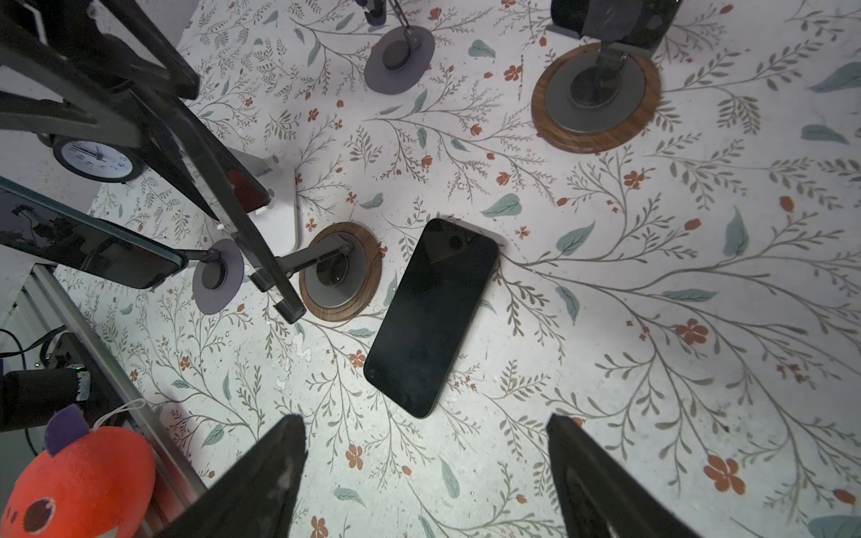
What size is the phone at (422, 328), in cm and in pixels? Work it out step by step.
Actual size ≈ 14.5 cm
Edges: (392, 400), (465, 229)
Size in the image = √((465 - 392)² + (400 - 229)²) = 186 px
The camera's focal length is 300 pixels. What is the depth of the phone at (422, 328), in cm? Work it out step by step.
Distance from the camera = focal length · actual size / size in the image = 300 · 14.5 / 186 = 23.4 cm
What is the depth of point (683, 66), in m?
0.231
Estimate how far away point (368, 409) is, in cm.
26.1
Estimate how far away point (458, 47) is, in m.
0.310
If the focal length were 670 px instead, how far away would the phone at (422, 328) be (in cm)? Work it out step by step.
Distance from the camera = focal length · actual size / size in the image = 670 · 14.5 / 186 = 52.2 cm
